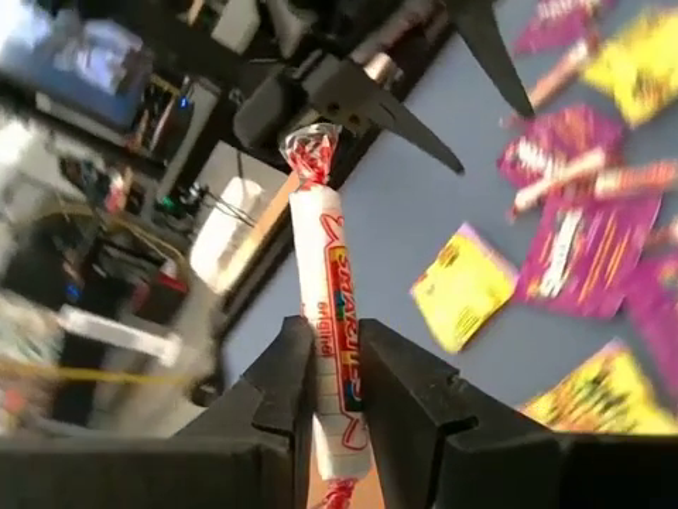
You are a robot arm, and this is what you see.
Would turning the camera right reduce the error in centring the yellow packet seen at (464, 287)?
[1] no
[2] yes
2
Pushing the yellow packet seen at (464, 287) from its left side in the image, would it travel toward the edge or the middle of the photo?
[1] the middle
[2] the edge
2
